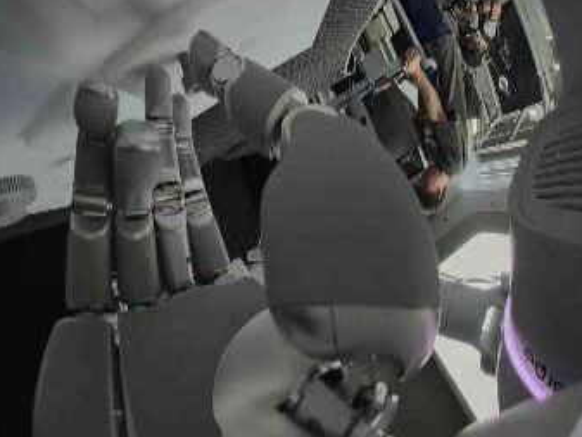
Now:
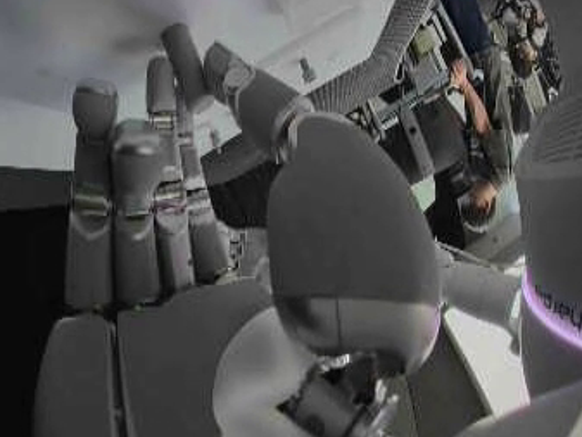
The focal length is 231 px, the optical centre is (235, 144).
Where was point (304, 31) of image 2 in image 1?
[172, 2]
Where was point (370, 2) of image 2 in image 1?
out of view
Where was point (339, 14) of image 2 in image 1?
out of view
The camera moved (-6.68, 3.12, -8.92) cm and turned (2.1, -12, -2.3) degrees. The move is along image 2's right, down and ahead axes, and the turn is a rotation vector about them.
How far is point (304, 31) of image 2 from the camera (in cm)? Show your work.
Match in image 1: (172, 2)
Lens distortion: too large to triangulate
Depth by eye ≈ 18.9 cm
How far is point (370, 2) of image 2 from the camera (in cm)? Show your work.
Match in image 1: out of view, so can't triangulate
Depth by eye ≈ 18.4 cm
